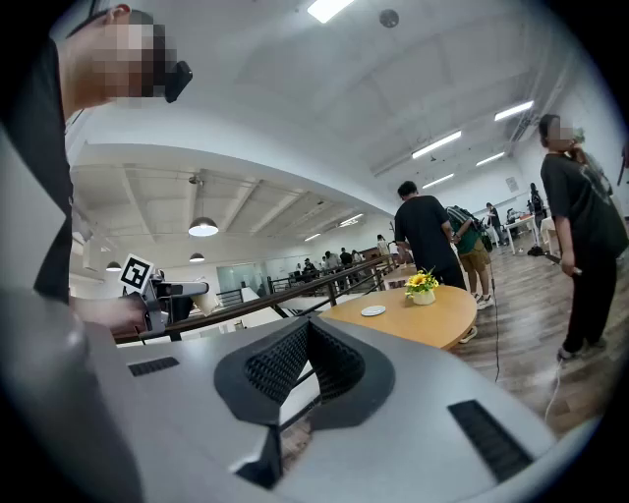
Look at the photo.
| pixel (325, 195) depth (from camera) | 2.14 metres. |
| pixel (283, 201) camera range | 4.90 metres. |
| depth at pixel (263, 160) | 1.27 metres. |
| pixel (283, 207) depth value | 4.93 metres. |
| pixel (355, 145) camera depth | 2.99 metres. |
